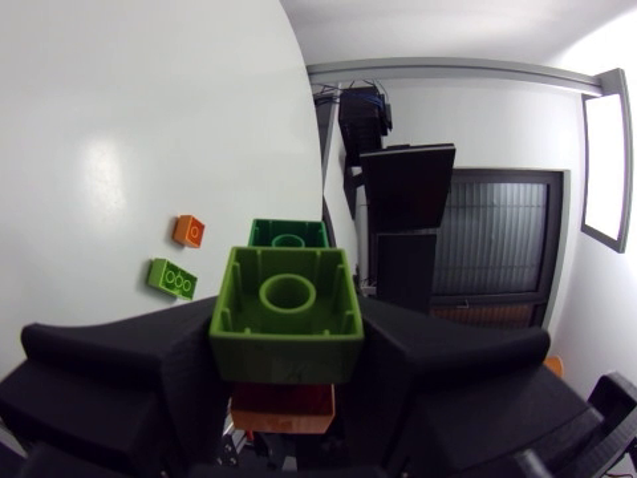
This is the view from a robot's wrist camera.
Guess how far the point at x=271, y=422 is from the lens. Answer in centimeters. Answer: Close to 9.0 cm.
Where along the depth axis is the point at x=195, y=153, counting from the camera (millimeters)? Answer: Maybe 367 mm.
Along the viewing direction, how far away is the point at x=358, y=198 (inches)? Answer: The depth is 76.5 in.
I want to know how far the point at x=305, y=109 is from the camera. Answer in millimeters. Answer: Roughly 850 mm.
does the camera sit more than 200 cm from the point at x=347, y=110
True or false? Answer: false
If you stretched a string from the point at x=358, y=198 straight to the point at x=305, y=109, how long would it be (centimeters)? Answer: The distance is about 113.9 cm.
